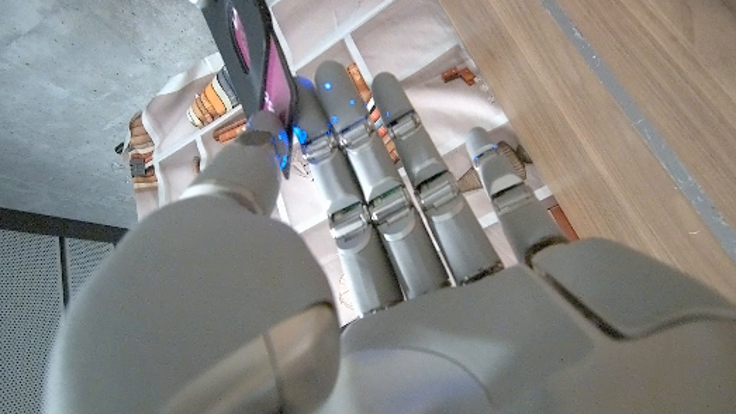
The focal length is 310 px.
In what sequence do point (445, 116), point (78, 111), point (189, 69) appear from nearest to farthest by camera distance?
point (445, 116), point (189, 69), point (78, 111)

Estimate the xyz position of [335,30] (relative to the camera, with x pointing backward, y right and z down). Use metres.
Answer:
(-0.753, -0.074, -0.384)

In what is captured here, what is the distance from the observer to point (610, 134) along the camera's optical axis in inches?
11.77

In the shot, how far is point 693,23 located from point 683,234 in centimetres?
16.9

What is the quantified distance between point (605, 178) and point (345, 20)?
64.2cm

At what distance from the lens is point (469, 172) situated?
0.558 m

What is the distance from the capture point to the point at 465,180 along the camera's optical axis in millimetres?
557

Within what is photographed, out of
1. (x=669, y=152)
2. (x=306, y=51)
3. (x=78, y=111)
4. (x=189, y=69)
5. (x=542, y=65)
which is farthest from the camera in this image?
(x=78, y=111)

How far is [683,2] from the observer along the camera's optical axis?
0.182 m

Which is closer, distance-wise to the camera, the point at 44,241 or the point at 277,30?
the point at 277,30

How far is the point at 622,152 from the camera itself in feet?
0.960

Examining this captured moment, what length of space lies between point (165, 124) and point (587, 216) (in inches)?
39.08

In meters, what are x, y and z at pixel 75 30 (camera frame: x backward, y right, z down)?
(-0.798, -0.691, -0.385)

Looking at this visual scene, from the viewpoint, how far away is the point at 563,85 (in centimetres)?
34.1

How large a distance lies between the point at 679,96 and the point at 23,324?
167.3cm

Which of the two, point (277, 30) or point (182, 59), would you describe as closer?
point (277, 30)

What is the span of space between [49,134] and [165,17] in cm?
52.3

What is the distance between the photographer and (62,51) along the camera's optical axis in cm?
82.8

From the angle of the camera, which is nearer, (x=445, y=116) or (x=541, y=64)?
(x=541, y=64)

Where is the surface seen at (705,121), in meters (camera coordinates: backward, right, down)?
(-0.199, 0.230, -0.053)

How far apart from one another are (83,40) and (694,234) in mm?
1196

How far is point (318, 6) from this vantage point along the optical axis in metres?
0.787

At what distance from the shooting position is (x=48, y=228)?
4.211ft
